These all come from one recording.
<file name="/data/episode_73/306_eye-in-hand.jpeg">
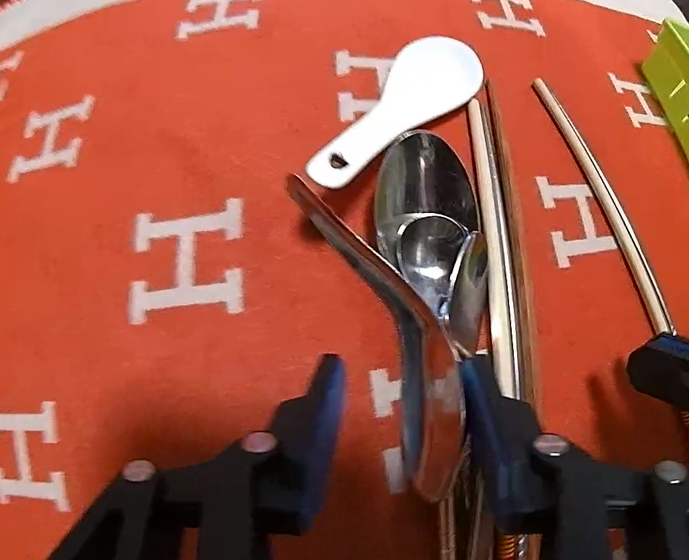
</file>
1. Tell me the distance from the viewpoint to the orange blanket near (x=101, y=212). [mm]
153mm
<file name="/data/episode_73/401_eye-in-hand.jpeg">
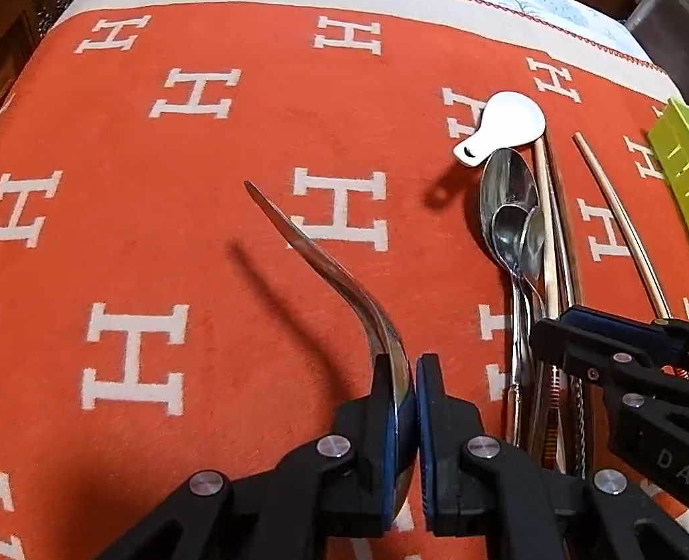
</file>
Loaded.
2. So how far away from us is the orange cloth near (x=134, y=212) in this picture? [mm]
175mm
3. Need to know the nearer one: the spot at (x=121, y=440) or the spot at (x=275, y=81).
The spot at (x=121, y=440)
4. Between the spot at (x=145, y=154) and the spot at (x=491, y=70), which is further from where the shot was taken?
The spot at (x=491, y=70)
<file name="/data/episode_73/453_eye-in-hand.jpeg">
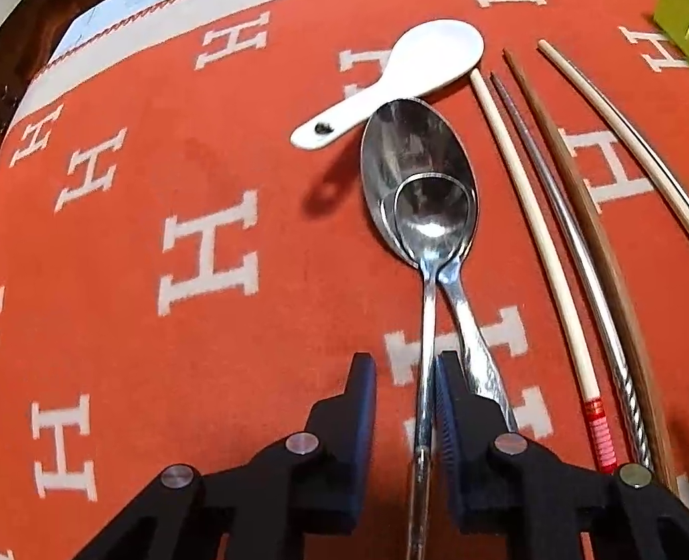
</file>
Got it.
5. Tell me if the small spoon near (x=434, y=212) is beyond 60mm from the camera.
Yep
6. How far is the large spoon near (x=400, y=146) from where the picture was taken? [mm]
138mm
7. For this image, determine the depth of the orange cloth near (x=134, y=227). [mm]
174mm
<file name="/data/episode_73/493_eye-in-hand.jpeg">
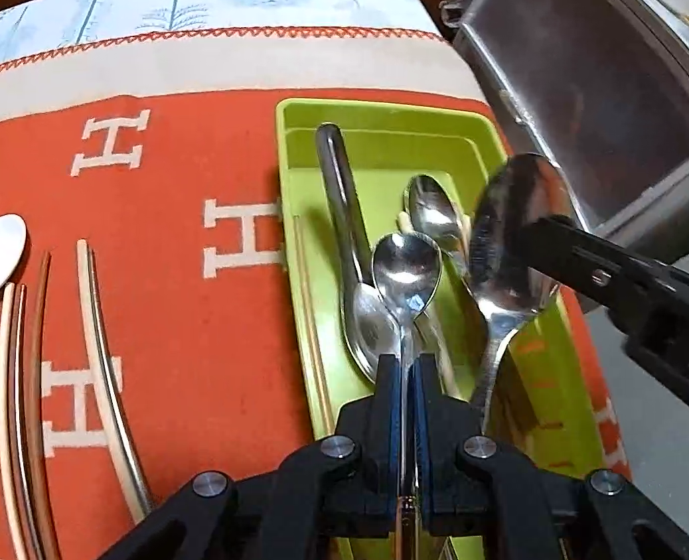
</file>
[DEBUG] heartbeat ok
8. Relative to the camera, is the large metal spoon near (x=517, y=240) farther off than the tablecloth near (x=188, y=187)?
Nope
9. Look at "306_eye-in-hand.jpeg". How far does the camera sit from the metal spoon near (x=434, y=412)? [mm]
103mm
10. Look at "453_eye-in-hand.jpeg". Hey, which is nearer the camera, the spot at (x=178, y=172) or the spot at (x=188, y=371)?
The spot at (x=188, y=371)
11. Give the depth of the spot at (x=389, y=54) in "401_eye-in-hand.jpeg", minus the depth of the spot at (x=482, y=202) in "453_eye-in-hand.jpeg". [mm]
105mm
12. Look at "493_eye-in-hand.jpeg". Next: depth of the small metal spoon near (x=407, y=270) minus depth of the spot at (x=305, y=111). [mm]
-48mm
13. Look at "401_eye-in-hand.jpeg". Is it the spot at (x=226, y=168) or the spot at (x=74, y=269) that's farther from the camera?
The spot at (x=226, y=168)
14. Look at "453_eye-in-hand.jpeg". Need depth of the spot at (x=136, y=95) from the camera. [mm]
216mm
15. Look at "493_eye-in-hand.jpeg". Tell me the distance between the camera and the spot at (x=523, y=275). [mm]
147mm
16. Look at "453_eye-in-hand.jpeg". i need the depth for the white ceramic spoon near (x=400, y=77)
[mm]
165mm
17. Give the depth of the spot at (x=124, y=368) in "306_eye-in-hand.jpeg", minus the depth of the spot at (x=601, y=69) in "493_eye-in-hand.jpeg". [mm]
-330mm
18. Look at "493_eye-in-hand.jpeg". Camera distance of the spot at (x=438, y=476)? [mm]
73mm
